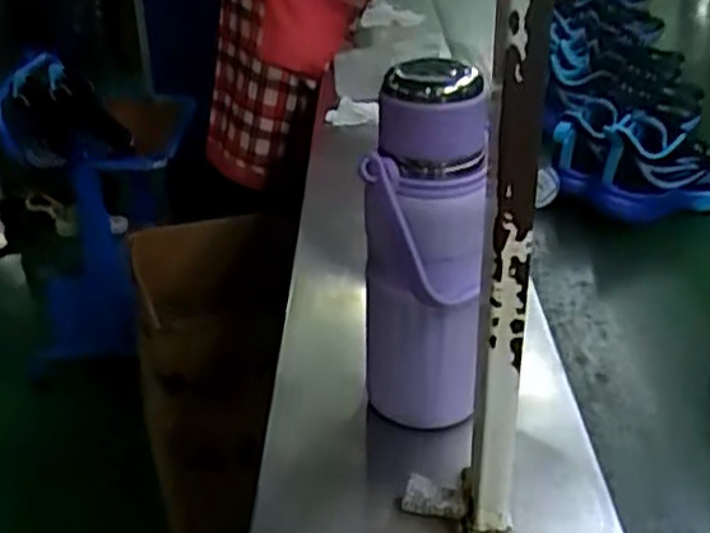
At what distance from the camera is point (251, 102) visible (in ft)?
4.810

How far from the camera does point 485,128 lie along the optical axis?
0.535 meters

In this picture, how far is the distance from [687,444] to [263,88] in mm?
986

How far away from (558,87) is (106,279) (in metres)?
1.014

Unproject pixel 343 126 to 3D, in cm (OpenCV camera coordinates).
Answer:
(-1.7, -20.4, 122.8)

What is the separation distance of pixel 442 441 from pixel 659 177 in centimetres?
48.3

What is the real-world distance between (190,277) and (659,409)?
763 mm

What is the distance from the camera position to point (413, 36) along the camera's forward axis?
161.8 centimetres

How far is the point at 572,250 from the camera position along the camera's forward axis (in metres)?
0.975

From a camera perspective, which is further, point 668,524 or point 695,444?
point 695,444

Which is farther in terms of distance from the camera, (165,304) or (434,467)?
(165,304)

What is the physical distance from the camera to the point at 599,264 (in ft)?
3.241

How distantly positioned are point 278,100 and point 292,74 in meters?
0.061

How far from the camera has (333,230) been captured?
1013 mm

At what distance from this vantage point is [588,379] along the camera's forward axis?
0.724 m

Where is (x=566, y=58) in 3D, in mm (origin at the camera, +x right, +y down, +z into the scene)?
(318, -314, 1273)

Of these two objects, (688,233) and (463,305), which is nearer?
(463,305)

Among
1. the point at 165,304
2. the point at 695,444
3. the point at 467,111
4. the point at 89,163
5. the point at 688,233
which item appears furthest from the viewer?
the point at 89,163

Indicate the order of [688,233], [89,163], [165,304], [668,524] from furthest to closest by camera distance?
1. [89,163]
2. [165,304]
3. [688,233]
4. [668,524]

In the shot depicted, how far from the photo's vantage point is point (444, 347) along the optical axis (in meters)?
0.561

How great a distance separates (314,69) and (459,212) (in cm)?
88.6

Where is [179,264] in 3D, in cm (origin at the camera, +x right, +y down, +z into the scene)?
(-27.8, -0.3, 131.4)

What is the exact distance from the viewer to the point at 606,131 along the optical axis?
3.124 feet
